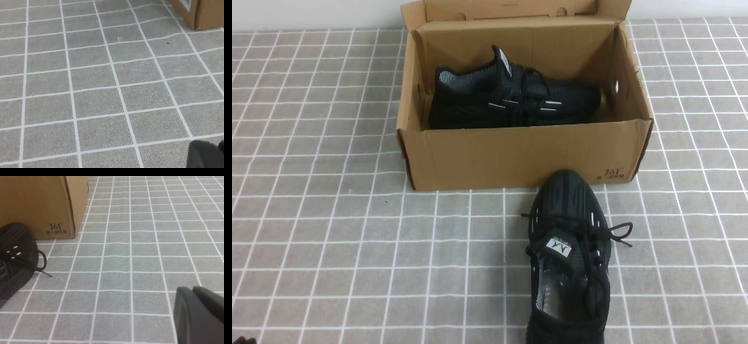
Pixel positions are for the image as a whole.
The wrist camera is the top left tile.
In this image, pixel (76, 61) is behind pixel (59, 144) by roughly 9.1 cm.
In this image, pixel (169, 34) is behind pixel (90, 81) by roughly 6.5 cm.
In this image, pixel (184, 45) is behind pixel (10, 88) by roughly 5.1 cm.
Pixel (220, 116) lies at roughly 29.6 cm from the camera.
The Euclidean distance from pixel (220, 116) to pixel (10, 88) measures 21.0 cm.
